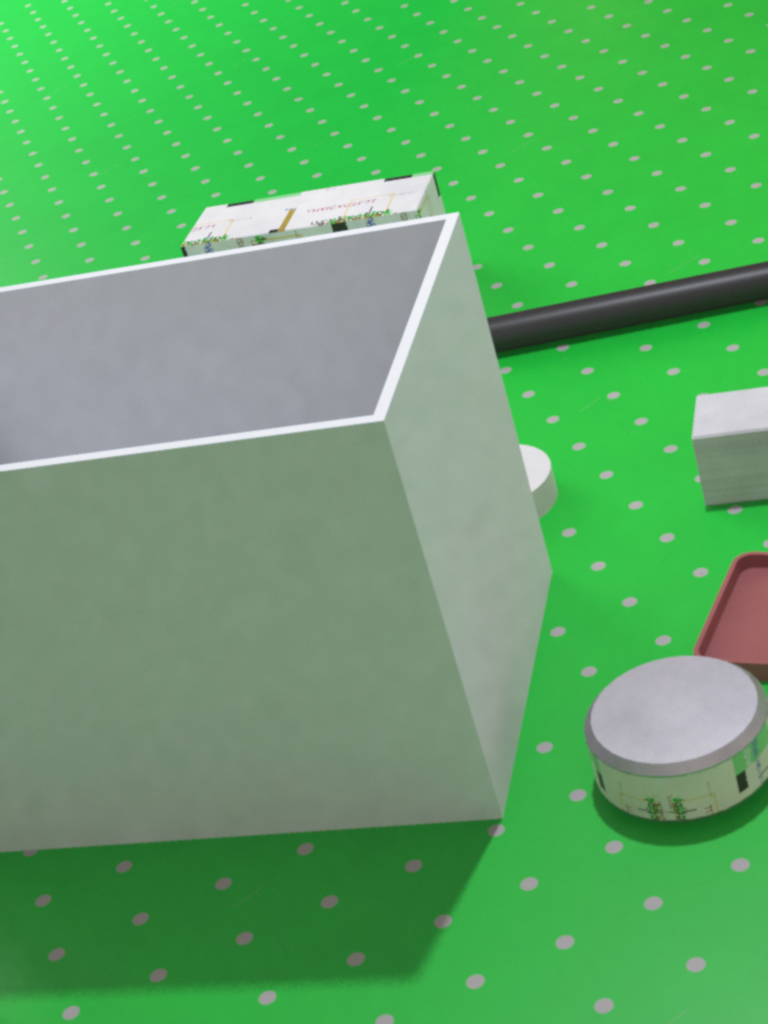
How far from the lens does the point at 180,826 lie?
94.6cm

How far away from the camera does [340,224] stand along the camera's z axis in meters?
1.378

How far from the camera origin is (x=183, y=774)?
925 mm

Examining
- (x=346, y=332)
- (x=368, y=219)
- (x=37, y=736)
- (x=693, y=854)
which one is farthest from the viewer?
(x=368, y=219)

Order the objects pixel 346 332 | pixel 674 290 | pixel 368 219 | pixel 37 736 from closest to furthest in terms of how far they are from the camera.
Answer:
pixel 37 736 → pixel 346 332 → pixel 674 290 → pixel 368 219

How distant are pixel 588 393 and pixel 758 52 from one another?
56.3 centimetres

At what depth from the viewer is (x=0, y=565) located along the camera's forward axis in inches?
34.40

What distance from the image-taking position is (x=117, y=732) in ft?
3.012

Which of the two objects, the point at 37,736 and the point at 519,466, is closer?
the point at 37,736

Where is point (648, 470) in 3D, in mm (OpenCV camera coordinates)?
(155, -24, 1127)

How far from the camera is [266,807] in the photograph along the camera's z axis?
92.7cm

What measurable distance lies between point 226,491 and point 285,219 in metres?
0.615

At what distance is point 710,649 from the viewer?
96.4 cm

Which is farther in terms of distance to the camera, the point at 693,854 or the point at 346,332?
the point at 346,332

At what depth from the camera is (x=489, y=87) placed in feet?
5.731

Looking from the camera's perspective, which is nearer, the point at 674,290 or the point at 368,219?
the point at 674,290

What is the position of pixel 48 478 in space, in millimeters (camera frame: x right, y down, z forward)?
(-147, -15, 841)

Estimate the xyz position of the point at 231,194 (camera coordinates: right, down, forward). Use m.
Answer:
(-0.134, -0.279, 1.688)

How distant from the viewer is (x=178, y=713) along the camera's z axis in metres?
0.904

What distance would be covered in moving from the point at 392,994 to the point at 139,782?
0.592 ft

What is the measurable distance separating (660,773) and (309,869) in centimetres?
17.5

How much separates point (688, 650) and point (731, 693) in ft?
0.309

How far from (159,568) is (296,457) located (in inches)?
3.64
